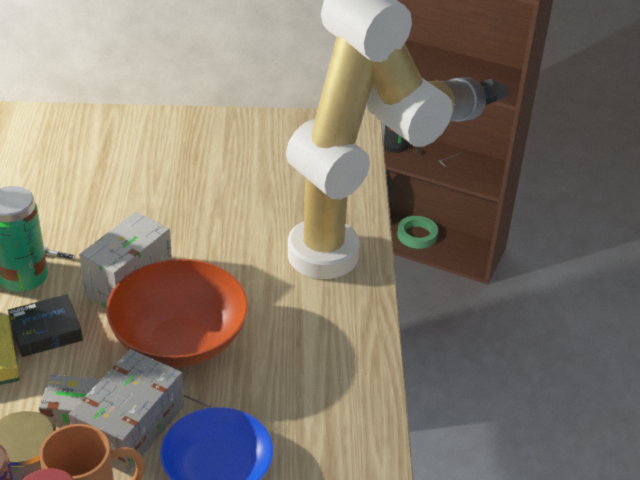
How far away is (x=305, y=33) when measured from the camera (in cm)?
186.5

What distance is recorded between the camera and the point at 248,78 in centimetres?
192.0

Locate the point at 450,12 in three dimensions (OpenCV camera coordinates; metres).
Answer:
(0.309, -0.538, 2.695)

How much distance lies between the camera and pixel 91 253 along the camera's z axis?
1541 mm

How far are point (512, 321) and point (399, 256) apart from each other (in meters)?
0.357

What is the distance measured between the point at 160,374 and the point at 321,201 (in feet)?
1.111

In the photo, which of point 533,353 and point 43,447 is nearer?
point 43,447

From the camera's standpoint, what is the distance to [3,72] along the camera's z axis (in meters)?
1.907

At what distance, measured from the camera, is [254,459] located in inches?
54.31

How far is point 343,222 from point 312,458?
0.367 metres

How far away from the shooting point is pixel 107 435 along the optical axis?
133.4 centimetres

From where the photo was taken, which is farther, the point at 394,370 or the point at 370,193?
the point at 370,193

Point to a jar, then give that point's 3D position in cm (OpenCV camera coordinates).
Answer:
(20, 241), at (-40.2, 0.2, 153.1)

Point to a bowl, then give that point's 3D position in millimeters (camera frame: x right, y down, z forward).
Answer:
(177, 311), at (-196, 98, 1569)

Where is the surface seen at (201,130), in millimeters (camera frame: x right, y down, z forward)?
(-198, -183, 1901)

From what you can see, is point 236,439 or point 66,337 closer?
point 236,439

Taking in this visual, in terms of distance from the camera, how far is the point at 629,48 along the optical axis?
385.9 centimetres

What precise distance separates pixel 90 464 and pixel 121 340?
0.593 feet

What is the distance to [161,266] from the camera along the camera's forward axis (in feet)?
5.126
